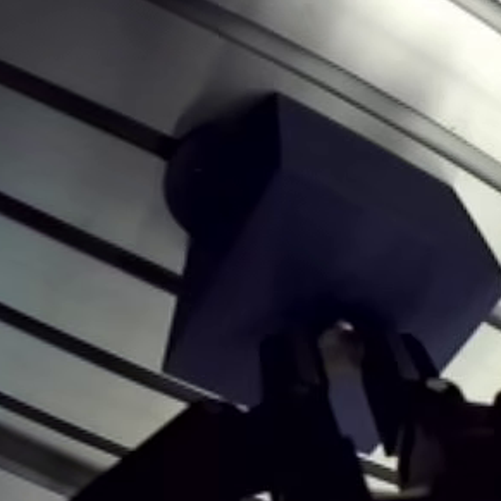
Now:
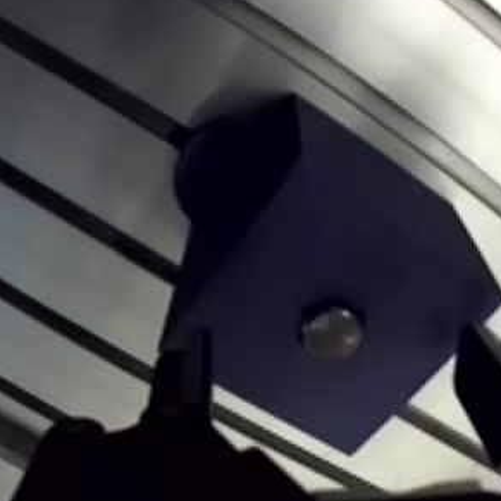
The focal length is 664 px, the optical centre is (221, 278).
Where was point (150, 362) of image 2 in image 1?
[166, 374]
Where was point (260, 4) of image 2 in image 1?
[231, 0]
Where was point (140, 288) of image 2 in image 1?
[147, 302]
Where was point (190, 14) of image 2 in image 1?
[160, 18]
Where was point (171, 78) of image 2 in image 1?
[148, 86]
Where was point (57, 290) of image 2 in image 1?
[59, 307]
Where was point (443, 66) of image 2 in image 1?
[428, 45]
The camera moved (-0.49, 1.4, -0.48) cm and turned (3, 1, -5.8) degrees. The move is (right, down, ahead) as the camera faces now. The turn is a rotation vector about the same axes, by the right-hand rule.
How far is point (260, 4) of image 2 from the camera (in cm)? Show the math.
Match in image 1: (231, 0)
Lens distortion: too large to triangulate
Depth by eye ~ 21.0 cm
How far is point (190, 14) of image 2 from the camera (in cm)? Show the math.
Match in image 1: (160, 18)
Lens distortion: too large to triangulate
Depth by eye ~ 21.4 cm
